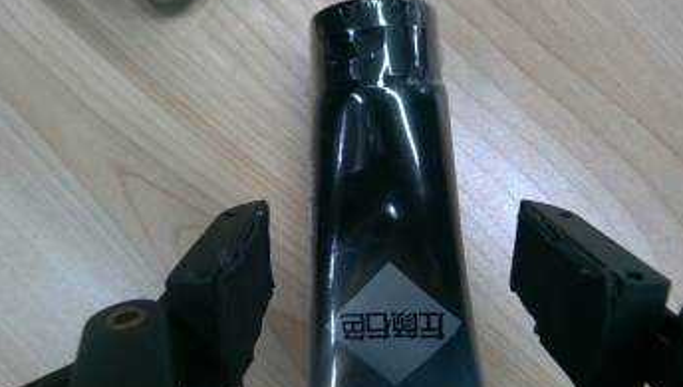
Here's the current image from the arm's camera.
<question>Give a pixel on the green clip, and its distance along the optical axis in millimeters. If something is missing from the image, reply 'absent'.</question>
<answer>absent</answer>
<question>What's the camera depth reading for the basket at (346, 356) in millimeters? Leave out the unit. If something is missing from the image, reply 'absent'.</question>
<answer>absent</answer>
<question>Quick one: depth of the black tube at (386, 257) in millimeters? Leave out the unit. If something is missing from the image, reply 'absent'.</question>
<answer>110</answer>
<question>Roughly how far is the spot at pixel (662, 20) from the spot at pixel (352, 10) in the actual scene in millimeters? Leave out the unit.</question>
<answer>116</answer>
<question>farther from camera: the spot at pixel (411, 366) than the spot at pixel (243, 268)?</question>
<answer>yes</answer>
